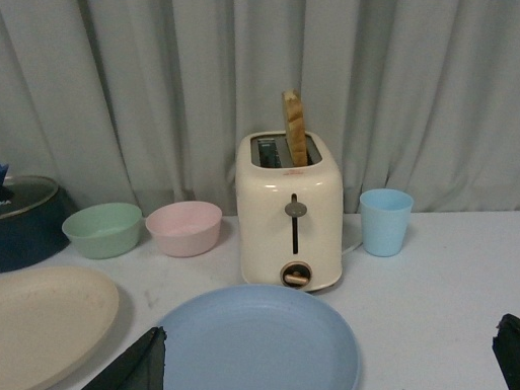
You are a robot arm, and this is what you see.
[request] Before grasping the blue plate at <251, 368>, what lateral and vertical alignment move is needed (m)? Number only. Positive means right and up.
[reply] -0.039, -0.257
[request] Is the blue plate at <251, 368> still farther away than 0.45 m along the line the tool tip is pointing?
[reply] no
